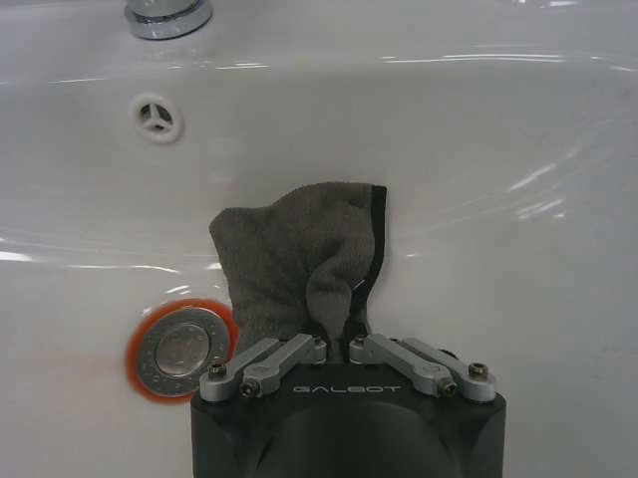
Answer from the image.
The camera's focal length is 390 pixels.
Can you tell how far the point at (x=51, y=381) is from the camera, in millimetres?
270 mm.
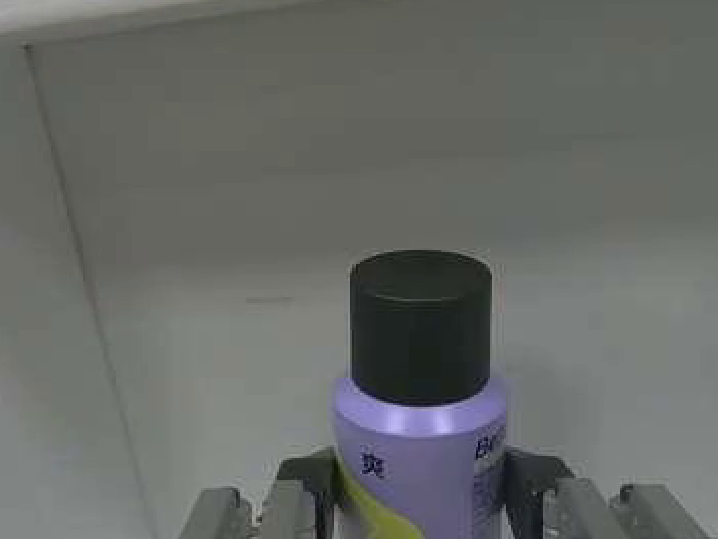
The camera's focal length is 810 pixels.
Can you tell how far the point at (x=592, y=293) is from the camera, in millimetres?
240 mm.
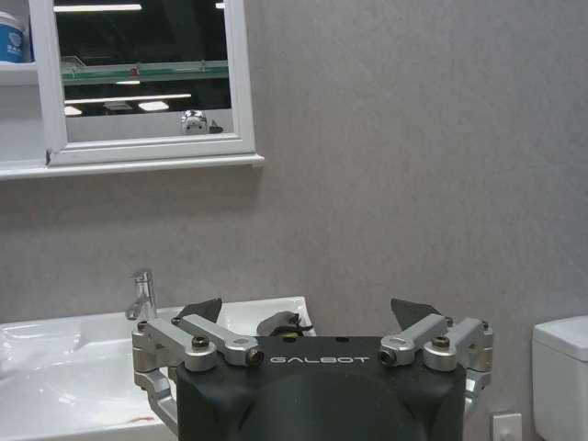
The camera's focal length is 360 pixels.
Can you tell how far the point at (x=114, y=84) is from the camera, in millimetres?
855 mm.
